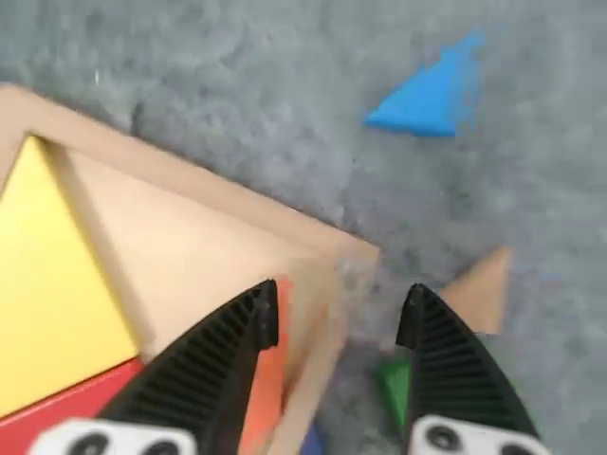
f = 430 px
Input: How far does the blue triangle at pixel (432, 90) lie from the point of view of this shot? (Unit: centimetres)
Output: 15.9
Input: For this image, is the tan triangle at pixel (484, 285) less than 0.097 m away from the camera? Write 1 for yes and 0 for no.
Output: 0
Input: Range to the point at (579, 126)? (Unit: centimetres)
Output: 18.8
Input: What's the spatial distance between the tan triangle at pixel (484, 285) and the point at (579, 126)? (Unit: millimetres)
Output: 85
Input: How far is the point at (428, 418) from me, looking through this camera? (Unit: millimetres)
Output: 79
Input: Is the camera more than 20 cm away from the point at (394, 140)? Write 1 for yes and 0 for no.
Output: 0
